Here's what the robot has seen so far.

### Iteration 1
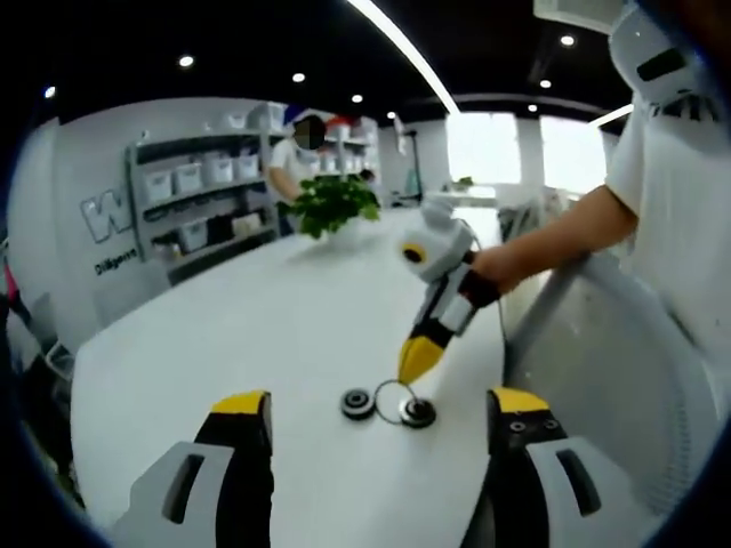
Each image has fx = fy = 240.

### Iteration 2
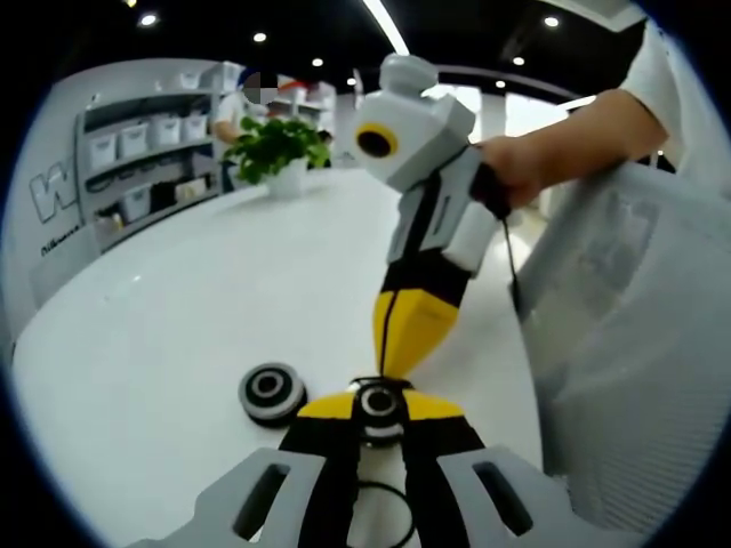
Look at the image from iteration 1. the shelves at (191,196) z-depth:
1.59 m
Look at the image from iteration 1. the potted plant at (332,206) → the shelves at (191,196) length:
1.69 m
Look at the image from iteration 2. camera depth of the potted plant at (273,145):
0.62 m
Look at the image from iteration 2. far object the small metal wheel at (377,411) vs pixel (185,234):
pixel (185,234)
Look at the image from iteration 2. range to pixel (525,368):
0.15 m
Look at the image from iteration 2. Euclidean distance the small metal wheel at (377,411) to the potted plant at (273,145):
0.76 m
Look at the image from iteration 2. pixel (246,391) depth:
0.12 m
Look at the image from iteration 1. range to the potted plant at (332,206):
0.85 m
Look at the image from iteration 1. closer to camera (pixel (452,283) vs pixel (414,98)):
pixel (452,283)
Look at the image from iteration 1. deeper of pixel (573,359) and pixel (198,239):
pixel (198,239)
